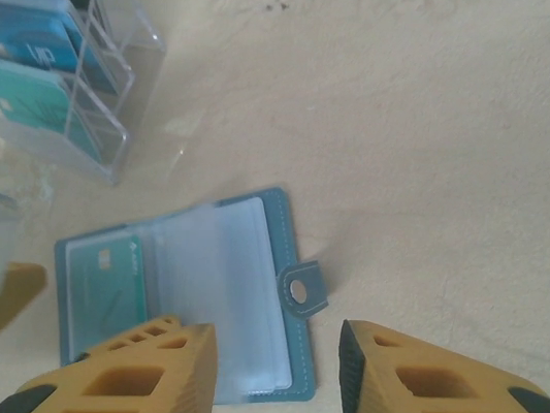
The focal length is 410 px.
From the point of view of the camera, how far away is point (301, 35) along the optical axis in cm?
22.7

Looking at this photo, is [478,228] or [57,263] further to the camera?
[57,263]

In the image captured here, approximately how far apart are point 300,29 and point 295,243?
0.121 m

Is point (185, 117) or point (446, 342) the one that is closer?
point (446, 342)

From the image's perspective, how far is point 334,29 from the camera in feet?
0.721

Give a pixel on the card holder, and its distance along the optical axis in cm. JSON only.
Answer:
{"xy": [230, 302], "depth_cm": 21.8}

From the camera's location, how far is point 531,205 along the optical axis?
174mm

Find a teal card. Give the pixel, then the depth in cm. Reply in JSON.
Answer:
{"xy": [23, 99], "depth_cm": 24.8}

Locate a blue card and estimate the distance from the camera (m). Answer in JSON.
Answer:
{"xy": [28, 36], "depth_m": 0.229}

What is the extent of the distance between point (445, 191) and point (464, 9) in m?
0.092

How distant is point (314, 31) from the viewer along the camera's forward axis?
224 mm

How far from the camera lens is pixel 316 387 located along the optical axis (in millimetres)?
196

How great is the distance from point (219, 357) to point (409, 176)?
0.135m

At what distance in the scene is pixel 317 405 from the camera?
195 millimetres

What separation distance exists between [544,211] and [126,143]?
0.763 ft

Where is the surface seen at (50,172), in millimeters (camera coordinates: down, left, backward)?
(-23, 157, -282)

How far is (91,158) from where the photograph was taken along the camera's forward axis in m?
0.248

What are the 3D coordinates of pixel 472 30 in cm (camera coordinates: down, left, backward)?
(-8.6, -9.6, -19.3)

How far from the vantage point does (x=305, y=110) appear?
0.219m

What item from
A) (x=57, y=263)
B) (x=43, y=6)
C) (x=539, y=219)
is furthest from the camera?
(x=57, y=263)
